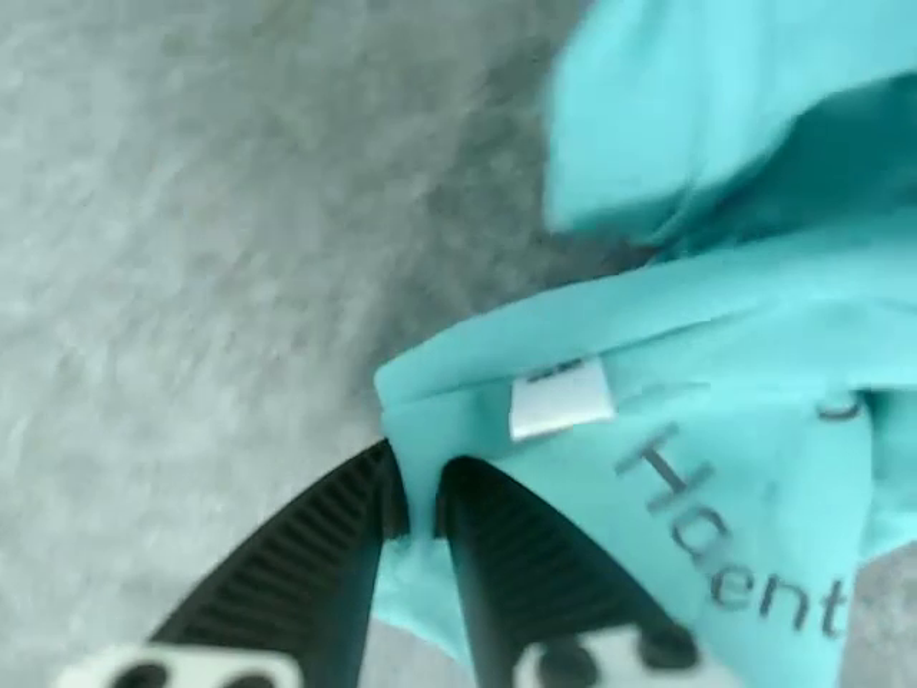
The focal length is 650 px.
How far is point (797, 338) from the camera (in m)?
0.131
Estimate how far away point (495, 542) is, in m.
0.106
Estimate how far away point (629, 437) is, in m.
0.144
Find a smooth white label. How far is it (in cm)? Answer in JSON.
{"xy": [560, 402], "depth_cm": 12.7}
